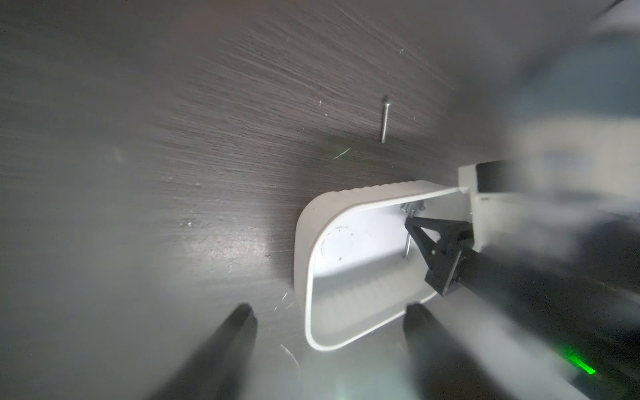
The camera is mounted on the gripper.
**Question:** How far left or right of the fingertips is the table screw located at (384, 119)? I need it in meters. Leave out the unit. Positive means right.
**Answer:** 0.071

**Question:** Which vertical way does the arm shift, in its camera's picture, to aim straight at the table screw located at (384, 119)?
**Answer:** up

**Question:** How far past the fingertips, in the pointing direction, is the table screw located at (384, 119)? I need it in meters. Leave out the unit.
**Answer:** 0.203

